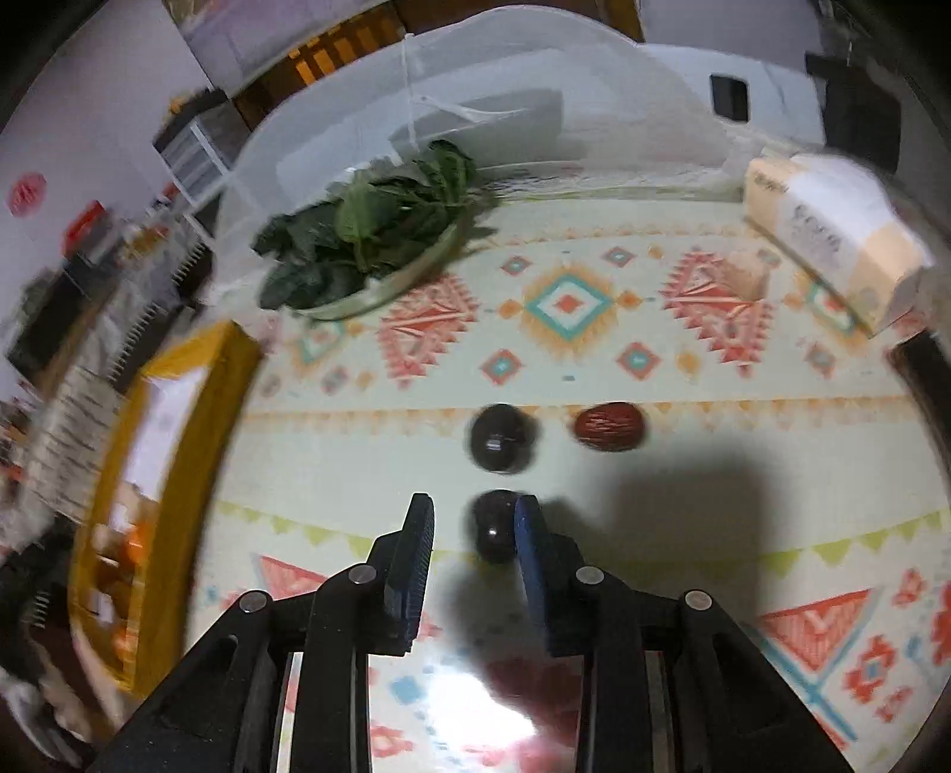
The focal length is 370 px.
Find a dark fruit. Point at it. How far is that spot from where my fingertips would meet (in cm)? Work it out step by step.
Where the fingertips would meet: at (472, 511), depth ≈ 12.9 cm
Dark fruit: at (612, 425), depth ≈ 13.7 cm
Forward = object depth - fingertip depth = 13.7 - 12.9 = 0.8 cm
Right of the fingertips ≈ 5.5 cm
Down from the fingertips ≈ -3.1 cm
Distance = √(forward² + right² + down²) = √(0.8² + 5.5² + (-3.1)²) = 6.4 cm
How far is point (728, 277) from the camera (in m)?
0.17
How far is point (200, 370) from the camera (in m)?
0.32
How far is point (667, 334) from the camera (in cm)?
16.9
